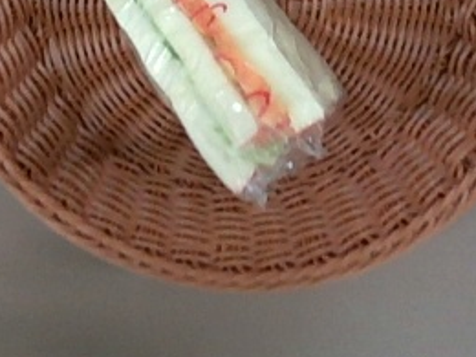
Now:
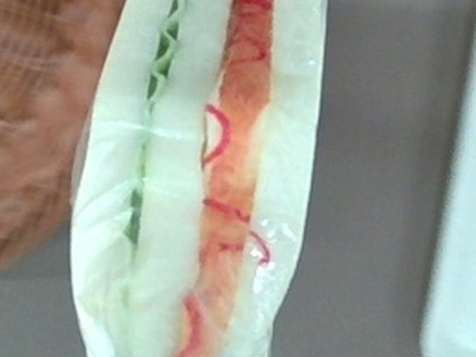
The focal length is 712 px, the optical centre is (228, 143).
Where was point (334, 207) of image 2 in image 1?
out of view
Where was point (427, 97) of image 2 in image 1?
out of view
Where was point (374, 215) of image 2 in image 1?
out of view
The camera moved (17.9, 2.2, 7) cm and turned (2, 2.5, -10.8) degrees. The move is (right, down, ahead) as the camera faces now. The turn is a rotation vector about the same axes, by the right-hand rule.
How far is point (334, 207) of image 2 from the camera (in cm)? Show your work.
Match in image 1: out of view, so can't triangulate
Estimated depth ≈ 34.1 cm
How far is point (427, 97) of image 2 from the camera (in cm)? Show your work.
Match in image 1: out of view, so can't triangulate
Estimated depth ≈ 32.0 cm
